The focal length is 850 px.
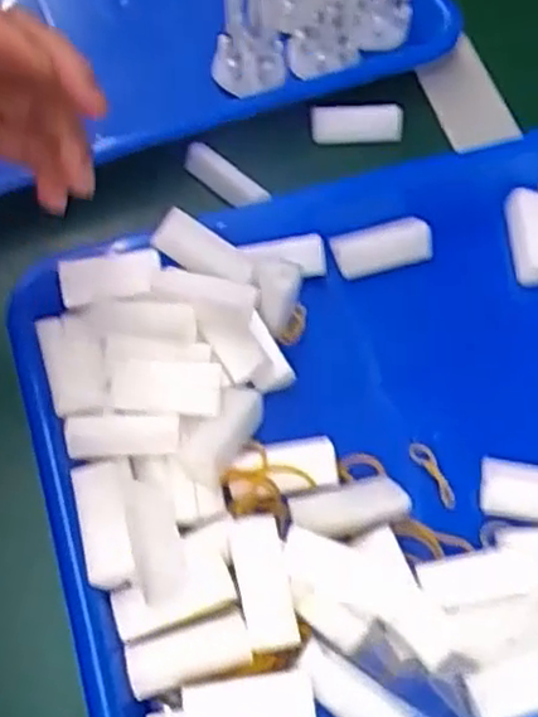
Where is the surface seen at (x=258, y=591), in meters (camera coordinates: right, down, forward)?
(-0.004, 0.087, 0.330)

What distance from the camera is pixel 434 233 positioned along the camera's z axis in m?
0.413

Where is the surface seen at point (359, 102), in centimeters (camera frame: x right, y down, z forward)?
(4.8, -13.3, 43.7)

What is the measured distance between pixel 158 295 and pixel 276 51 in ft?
0.511

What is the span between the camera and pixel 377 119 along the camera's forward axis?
44.0cm

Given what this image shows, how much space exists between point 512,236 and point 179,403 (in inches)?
7.36

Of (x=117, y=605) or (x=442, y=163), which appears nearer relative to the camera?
(x=117, y=605)

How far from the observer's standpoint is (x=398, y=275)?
0.410m

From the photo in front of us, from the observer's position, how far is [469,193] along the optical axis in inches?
16.53

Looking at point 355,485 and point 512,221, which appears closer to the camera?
point 355,485

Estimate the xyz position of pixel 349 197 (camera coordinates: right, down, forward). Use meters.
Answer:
(0.038, -0.077, 0.402)

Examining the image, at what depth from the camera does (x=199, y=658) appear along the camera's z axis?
324mm

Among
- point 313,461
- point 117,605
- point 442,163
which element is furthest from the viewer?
point 442,163

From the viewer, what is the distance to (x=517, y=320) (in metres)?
0.415

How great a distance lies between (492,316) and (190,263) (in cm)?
14.7

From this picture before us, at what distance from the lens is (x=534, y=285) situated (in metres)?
0.412

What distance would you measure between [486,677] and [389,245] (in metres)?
0.188

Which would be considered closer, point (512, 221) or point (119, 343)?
point (119, 343)

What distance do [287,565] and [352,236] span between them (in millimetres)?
159

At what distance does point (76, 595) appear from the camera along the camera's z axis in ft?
1.082

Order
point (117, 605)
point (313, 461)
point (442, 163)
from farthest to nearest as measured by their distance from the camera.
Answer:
point (442, 163)
point (313, 461)
point (117, 605)

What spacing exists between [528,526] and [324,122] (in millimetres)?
220

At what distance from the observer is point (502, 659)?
0.332 metres
